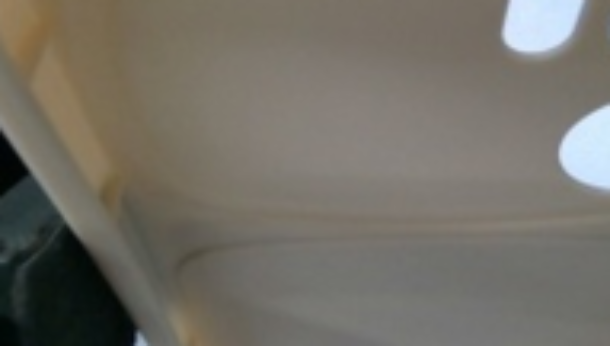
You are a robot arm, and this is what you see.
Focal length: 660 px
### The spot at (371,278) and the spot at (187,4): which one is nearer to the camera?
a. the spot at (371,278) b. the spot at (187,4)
b

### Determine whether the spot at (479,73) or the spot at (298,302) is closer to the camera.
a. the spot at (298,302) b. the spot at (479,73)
b

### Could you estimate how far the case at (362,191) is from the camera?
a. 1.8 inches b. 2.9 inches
b

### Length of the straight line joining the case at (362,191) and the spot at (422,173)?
0.3 inches

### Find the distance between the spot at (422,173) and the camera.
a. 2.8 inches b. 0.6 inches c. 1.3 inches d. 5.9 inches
a

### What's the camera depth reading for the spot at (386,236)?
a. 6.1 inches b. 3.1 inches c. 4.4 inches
b

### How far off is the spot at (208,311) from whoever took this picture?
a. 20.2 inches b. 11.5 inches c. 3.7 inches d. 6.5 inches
c

